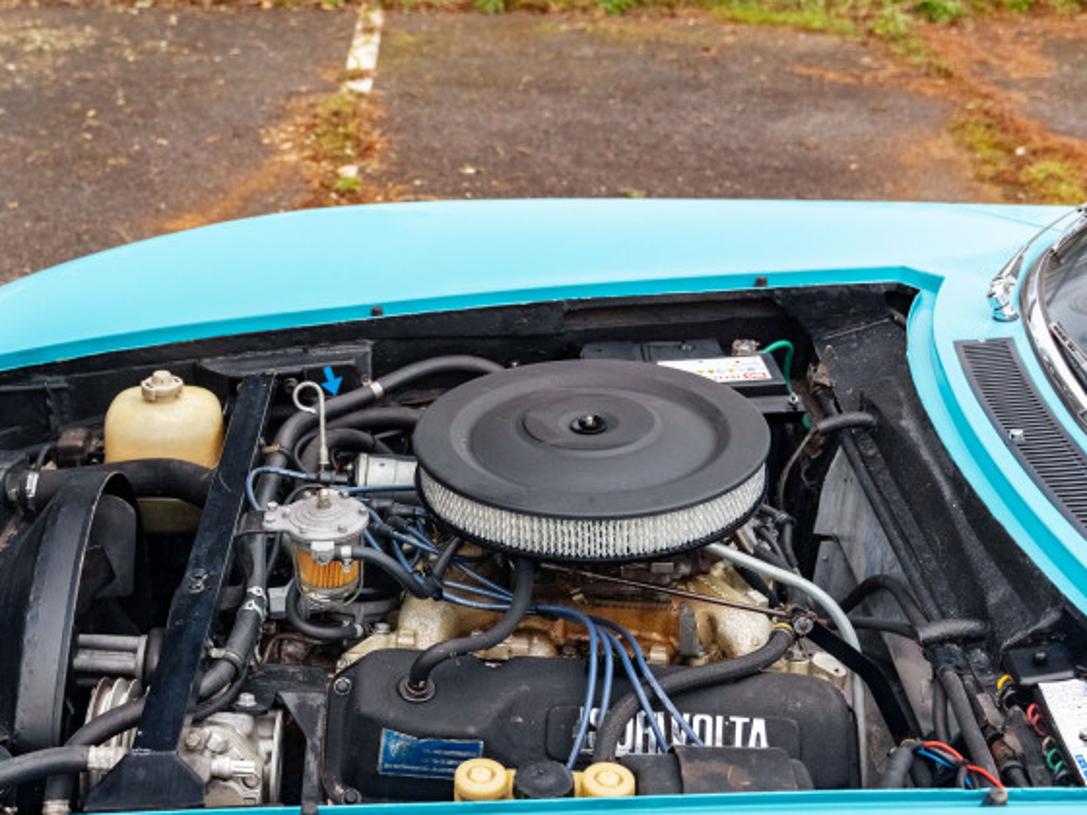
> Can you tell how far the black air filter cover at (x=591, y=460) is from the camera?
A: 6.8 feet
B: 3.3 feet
A: 6.8 feet
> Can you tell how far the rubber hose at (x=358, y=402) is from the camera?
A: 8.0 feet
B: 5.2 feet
A: 8.0 feet
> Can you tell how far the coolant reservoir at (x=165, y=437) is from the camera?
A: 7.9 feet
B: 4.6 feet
A: 7.9 feet
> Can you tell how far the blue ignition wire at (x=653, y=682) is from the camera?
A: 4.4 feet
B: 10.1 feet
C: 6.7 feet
C: 6.7 feet
